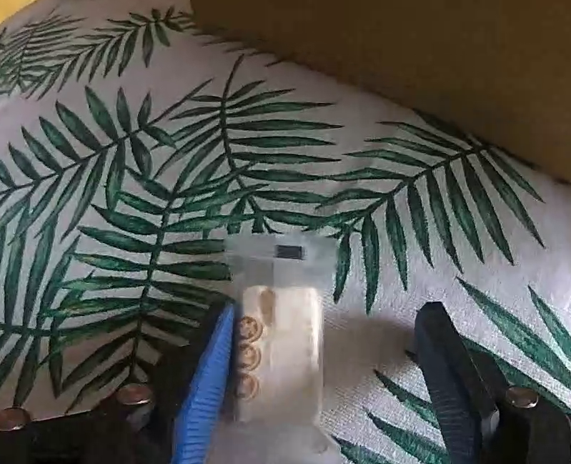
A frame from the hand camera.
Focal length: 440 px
which one closer to camera, the leaf-print cloth near x=86, y=189 or point x=569, y=131?
a: the leaf-print cloth near x=86, y=189 b: point x=569, y=131
Answer:
b
Between point x=484, y=402 and point x=462, y=278, what's closest to the camera?
a: point x=484, y=402 b: point x=462, y=278
Answer:
a
Does point x=469, y=340 appear closer to the camera than point x=394, y=229 in this picture?
a: No b: Yes
Answer:
b
How far off is point x=375, y=332 from whoever took this picture?
a: 22 cm b: 13 cm c: 39 cm
Answer:
b
